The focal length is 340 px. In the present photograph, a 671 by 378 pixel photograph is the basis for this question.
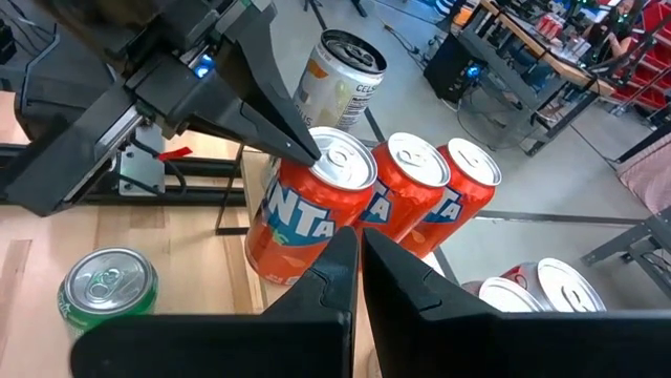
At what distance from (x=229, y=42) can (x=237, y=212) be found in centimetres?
34.6

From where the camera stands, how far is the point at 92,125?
5.45 inches

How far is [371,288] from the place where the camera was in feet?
0.295

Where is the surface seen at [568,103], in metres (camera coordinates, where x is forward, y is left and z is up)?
(3.041, -2.123, 0.738)

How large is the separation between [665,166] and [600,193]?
2.459 ft

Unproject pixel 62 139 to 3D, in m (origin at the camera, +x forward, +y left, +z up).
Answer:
(0.125, 0.100, 0.017)

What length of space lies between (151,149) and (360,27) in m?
3.547

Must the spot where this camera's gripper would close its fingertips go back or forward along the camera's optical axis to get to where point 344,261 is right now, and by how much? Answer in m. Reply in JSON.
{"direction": "back", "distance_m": 0.030}

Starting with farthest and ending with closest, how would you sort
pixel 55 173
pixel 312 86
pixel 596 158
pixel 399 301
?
pixel 596 158 → pixel 312 86 → pixel 55 173 → pixel 399 301

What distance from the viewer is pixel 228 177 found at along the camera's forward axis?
50.1 cm

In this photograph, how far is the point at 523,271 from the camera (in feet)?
0.757

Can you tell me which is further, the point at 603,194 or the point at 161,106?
the point at 603,194

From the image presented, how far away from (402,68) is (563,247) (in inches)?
80.58

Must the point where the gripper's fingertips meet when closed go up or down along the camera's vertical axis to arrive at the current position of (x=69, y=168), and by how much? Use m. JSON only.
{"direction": "up", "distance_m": 0.025}

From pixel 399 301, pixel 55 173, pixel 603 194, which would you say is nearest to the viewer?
pixel 399 301

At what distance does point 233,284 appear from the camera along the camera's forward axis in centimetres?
40.9

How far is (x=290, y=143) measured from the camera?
179mm

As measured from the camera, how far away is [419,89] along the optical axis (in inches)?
122.81

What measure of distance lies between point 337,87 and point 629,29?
3564 millimetres

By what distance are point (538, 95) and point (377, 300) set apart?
3.328 meters

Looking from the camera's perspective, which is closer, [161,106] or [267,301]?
[161,106]

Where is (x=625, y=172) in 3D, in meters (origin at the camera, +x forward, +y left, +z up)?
(3.563, -3.091, 0.134)

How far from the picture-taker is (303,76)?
256 mm

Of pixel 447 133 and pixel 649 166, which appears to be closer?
pixel 447 133

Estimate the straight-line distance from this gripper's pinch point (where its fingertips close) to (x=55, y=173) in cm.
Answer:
11.6

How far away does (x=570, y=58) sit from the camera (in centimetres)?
257.8

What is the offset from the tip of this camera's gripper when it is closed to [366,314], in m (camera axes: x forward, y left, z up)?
(0.181, -0.018, -0.091)
